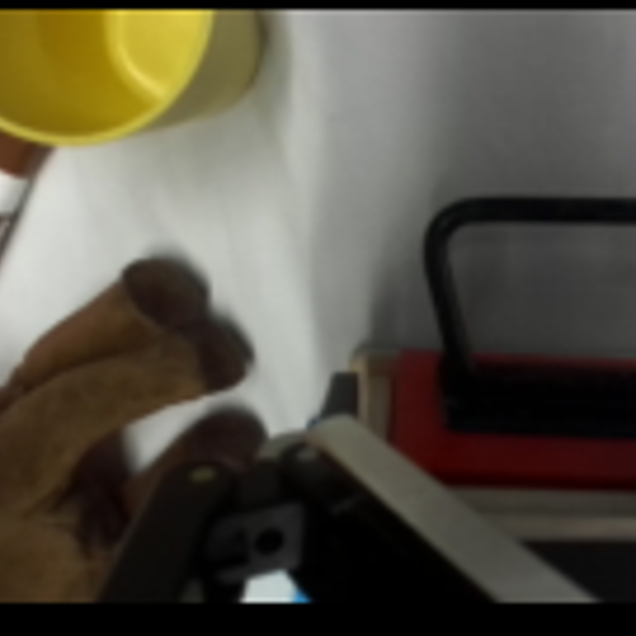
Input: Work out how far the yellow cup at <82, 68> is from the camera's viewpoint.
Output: ~0.213m.
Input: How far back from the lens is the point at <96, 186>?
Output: ~0.239m.
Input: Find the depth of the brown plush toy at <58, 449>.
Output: ~0.215m.
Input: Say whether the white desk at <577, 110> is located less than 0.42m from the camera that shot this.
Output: Yes.
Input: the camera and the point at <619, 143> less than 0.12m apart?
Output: No.
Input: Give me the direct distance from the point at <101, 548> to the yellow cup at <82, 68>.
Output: ~0.181m.
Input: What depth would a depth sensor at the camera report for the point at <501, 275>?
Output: ~0.217m.
